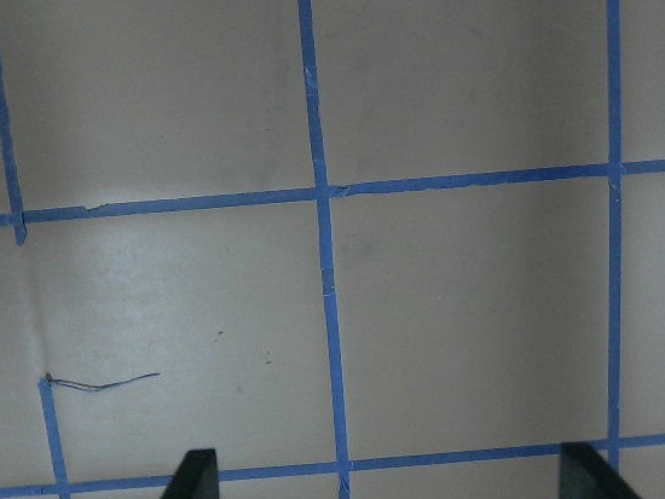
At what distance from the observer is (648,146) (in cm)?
44.9

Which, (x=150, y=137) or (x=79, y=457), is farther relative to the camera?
(x=79, y=457)

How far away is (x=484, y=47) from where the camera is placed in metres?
0.438

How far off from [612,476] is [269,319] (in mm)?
367

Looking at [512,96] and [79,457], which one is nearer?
[512,96]

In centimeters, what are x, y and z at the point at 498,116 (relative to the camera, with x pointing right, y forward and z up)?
(13.2, 44.6, 10.6)

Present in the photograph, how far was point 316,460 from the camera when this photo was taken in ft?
1.607

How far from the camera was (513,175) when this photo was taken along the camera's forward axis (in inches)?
17.82

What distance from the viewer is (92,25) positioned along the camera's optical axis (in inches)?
17.14

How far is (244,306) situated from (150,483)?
7.16 inches

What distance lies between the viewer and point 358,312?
470mm

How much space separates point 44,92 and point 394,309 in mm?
327

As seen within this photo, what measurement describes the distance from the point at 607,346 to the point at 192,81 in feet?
1.330

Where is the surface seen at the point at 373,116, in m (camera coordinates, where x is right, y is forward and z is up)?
(0.032, 0.446, 0.105)

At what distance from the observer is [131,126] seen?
44.7 centimetres

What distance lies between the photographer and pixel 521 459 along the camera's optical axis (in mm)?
490

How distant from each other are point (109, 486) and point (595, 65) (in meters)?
0.537

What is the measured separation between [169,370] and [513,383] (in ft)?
0.961

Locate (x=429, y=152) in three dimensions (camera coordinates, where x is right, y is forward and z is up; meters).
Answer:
(0.078, 0.450, 0.077)

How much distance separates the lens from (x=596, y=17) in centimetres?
43.4

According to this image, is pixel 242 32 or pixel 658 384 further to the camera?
pixel 658 384
